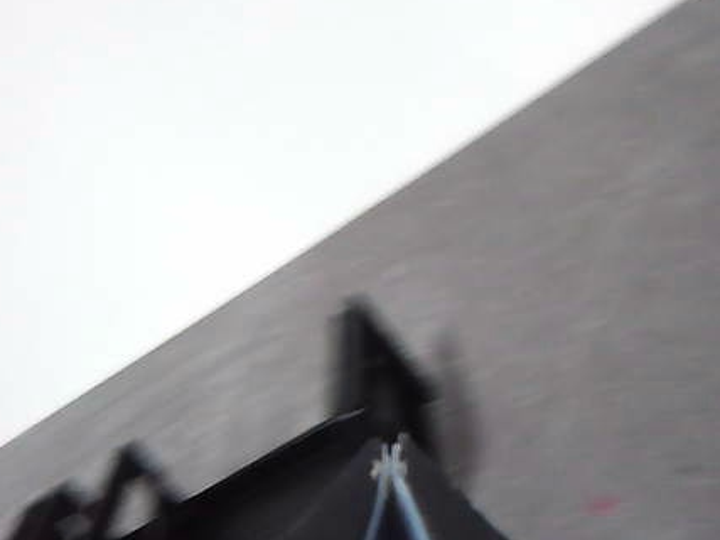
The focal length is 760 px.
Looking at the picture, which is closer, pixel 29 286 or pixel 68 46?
pixel 68 46

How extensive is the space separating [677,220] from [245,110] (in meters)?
0.479

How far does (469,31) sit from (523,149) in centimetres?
15.3

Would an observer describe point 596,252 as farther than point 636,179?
No

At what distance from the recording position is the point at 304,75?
0.774 meters

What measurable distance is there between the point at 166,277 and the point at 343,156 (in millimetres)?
240

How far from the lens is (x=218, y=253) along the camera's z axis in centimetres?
84.3

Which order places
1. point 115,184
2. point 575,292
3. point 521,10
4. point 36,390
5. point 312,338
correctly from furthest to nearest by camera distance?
1. point 36,390
2. point 115,184
3. point 521,10
4. point 312,338
5. point 575,292

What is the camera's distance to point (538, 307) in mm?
451

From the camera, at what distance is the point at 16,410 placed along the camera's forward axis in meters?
0.916

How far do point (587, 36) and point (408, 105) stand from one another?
0.187 m

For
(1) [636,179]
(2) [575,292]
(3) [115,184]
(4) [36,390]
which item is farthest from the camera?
(4) [36,390]

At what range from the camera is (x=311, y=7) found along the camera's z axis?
75.1 centimetres

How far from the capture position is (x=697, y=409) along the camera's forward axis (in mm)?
312

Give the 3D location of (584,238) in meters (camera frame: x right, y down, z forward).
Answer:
(0.144, -0.020, 0.484)

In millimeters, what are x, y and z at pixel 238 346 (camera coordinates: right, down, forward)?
(-113, 72, 708)

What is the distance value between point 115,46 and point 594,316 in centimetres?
56.3

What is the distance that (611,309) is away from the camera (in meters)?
0.406

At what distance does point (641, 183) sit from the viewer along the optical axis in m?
0.499

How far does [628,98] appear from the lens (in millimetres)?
626

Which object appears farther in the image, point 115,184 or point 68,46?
point 115,184

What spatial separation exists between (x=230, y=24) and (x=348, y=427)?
0.542 metres

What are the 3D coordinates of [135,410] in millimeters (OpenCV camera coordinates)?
(-215, 136, 736)
